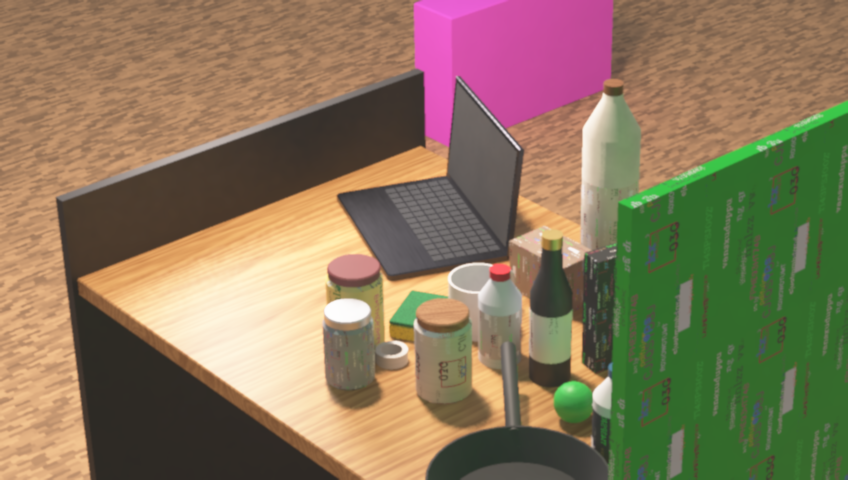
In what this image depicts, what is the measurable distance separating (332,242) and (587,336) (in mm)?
548

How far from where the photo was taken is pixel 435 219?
10.313 feet

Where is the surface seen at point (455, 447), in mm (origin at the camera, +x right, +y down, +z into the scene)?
(41, 273, 2525)

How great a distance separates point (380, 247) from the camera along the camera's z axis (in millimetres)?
3063

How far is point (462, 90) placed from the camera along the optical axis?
317.8 cm

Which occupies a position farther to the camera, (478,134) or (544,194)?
(544,194)

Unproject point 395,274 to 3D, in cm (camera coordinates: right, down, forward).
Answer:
(-4.4, 5.4, 298.7)

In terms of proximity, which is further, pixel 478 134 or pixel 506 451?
pixel 478 134

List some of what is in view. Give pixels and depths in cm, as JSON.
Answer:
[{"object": "jar", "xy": [443, 351], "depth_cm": 263.5}]

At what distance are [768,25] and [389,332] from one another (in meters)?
3.091

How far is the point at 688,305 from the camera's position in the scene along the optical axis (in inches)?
80.62

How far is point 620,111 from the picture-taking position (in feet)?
9.452

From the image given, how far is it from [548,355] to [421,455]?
248mm

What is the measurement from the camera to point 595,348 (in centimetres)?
272.5

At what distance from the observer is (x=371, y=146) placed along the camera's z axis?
3.333m

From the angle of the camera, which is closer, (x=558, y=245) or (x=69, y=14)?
(x=558, y=245)

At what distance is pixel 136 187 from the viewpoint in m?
3.026

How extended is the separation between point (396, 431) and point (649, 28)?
10.533 feet
